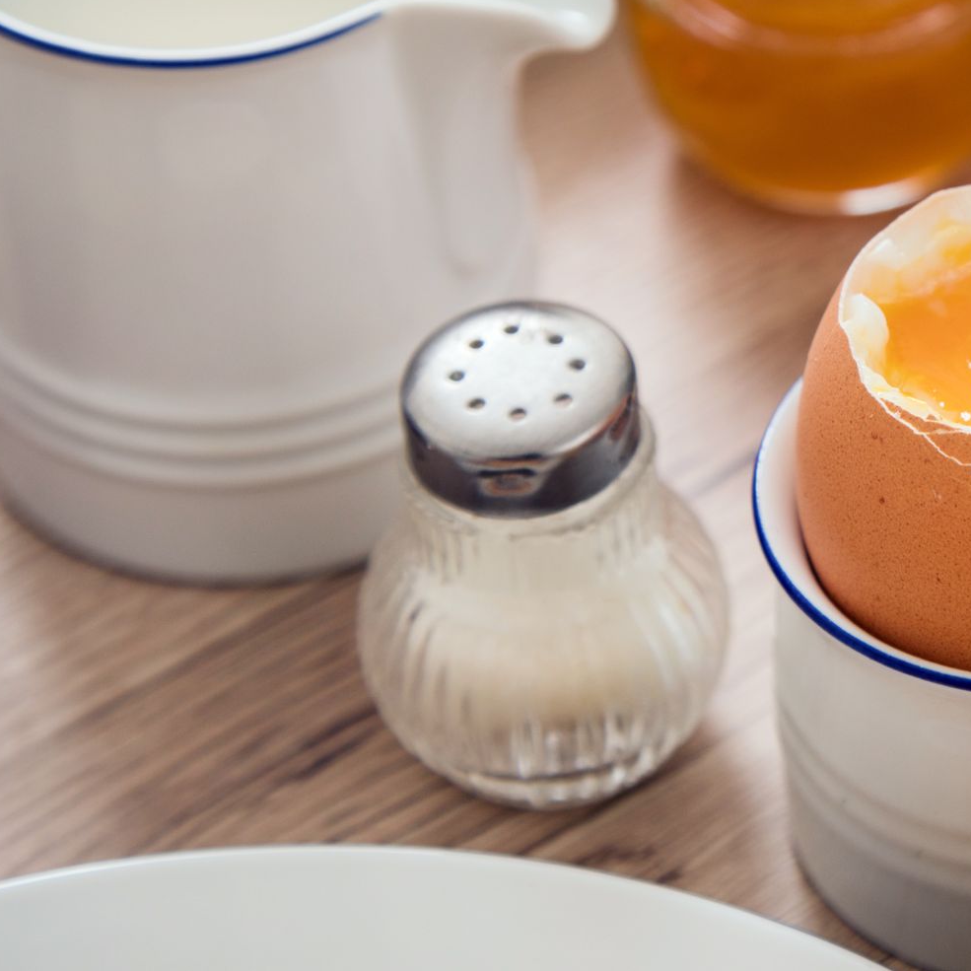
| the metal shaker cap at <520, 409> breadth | 2.4 centimeters |
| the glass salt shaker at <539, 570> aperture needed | 3.7 centimeters |
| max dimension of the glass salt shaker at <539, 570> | 5.4 centimeters |
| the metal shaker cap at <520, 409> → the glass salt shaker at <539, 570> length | 2.2 centimeters |
